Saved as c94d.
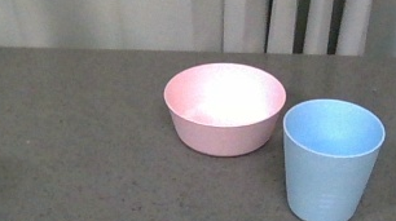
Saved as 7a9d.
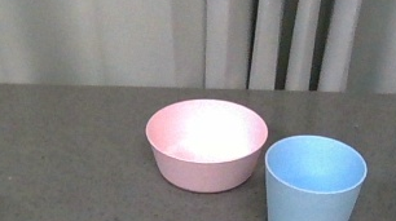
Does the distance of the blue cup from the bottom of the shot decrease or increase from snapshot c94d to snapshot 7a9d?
decrease

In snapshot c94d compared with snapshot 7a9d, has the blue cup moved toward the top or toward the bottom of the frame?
toward the top

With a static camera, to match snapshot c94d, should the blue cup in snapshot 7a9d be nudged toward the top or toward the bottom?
toward the top

